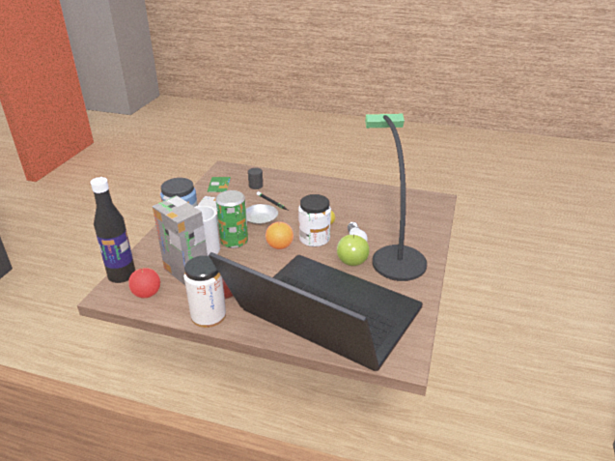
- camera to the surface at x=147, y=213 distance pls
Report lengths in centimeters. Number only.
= 264
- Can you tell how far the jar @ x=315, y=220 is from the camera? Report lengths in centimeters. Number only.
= 122
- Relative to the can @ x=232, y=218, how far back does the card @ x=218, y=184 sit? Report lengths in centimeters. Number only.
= 30
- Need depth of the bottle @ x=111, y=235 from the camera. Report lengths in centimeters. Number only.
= 110
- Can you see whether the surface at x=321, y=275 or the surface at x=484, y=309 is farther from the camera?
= surface at x=484, y=309
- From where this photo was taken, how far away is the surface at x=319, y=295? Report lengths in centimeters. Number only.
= 111
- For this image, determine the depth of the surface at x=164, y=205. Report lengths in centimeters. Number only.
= 111
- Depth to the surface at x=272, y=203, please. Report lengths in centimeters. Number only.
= 143
